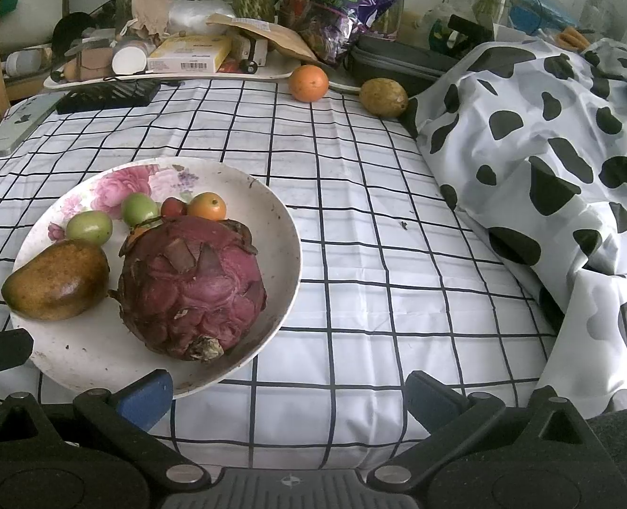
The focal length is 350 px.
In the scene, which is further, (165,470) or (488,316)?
(488,316)

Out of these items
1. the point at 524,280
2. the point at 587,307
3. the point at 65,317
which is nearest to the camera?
the point at 65,317

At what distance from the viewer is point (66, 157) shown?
310 millimetres

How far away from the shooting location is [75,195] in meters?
0.234

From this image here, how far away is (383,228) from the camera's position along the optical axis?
0.301 meters

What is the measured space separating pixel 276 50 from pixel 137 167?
377 millimetres

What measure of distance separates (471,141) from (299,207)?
216 millimetres

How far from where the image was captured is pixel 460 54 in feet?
1.783

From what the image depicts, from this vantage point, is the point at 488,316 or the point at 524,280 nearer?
the point at 488,316

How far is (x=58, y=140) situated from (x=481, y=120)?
495 millimetres

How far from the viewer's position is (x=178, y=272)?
0.487 feet

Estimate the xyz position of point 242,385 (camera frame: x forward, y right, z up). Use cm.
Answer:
(19.3, -4.1, -7.6)

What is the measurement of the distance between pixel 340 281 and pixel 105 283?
16.2cm

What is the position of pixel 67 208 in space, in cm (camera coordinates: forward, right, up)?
(22.8, -19.0, 4.1)

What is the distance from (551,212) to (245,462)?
310mm

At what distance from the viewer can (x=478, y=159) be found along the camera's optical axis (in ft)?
1.146

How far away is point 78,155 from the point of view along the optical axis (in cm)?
31.3

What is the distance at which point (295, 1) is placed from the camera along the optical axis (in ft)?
2.433

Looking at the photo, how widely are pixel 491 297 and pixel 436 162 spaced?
0.548 feet

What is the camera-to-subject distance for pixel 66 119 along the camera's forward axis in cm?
36.1

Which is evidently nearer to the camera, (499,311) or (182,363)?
(182,363)

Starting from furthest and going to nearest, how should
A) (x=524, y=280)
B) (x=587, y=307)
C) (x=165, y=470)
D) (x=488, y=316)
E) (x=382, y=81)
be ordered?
(x=382, y=81)
(x=524, y=280)
(x=488, y=316)
(x=587, y=307)
(x=165, y=470)

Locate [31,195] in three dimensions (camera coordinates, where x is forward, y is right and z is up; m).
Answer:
(0.267, -0.276, 0.066)
